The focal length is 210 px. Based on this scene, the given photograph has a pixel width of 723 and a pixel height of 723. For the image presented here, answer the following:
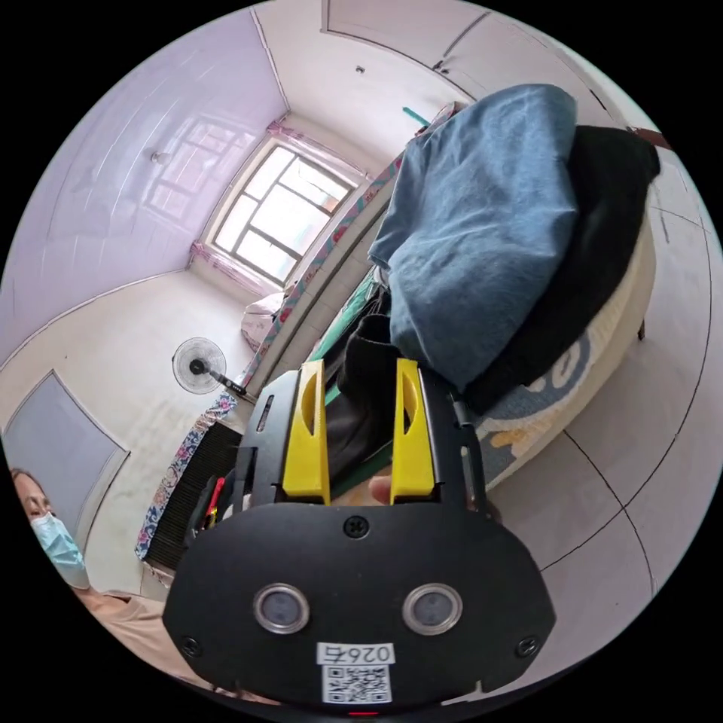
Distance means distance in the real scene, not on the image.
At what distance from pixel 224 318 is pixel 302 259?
1703 millimetres

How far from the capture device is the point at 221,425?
1.610 m

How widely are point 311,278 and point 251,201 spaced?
2.957 meters

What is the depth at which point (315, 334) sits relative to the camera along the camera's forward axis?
1.846 meters

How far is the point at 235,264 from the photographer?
125.69 inches

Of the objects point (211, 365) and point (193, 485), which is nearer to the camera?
point (193, 485)

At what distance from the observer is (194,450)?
4.220ft

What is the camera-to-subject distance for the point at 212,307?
285.6 centimetres

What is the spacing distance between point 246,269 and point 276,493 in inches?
172.45

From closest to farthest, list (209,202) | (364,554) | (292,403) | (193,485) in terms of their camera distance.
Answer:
(364,554) < (292,403) < (193,485) < (209,202)

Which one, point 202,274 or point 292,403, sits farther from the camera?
point 202,274

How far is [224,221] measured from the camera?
112.23 inches

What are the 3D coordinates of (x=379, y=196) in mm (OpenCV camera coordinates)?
(117, -1310, 1336)

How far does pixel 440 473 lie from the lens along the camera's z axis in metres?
0.062

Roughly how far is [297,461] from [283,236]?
165.81 inches

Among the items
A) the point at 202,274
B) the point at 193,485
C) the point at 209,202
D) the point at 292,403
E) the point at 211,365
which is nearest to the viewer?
the point at 292,403

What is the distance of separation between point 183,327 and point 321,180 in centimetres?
324.5

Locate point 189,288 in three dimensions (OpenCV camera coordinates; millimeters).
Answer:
(-2934, -1300, 2707)

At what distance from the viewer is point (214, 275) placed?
3194mm

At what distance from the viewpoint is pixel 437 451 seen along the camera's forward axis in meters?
0.069

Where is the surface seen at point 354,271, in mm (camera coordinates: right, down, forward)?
(-79, -760, 1616)

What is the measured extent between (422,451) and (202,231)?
4617 millimetres

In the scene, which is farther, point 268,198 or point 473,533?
point 268,198
